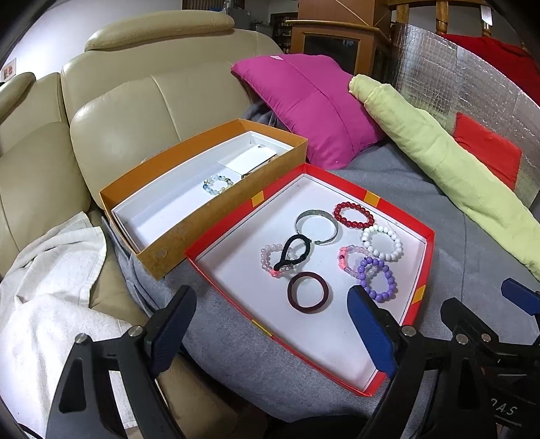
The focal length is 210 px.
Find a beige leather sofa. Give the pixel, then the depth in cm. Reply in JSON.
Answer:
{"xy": [140, 108], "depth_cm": 35.8}

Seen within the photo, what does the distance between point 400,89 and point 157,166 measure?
1.094 meters

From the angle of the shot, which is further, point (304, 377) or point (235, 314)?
point (235, 314)

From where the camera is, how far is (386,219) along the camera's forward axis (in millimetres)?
316

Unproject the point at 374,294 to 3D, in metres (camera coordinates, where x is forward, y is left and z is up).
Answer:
(0.215, -0.123, -0.086)

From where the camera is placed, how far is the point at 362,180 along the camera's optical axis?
39.8cm

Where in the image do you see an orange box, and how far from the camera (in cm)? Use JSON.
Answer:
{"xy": [187, 235], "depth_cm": 25.5}

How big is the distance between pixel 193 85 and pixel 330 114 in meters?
0.341

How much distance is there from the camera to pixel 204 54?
1.514 ft

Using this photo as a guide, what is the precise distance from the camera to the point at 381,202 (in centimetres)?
31.3

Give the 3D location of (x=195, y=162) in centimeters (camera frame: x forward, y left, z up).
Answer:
(37.6, 14.0, 10.9)

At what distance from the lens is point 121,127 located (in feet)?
1.128

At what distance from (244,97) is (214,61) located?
15.8 centimetres

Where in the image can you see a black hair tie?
(294, 250)

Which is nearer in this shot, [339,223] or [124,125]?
[339,223]

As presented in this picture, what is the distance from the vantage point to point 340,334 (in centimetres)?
19.3

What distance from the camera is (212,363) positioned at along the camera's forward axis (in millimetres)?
206

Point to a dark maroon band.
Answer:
(307, 293)

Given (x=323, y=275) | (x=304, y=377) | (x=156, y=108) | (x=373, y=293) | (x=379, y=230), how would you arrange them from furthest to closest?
(x=156, y=108)
(x=379, y=230)
(x=323, y=275)
(x=373, y=293)
(x=304, y=377)

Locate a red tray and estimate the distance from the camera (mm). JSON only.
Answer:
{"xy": [369, 197], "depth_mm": 323}

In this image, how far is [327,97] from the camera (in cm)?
42.4

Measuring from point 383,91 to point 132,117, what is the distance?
578 mm

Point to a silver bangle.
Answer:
[316,225]
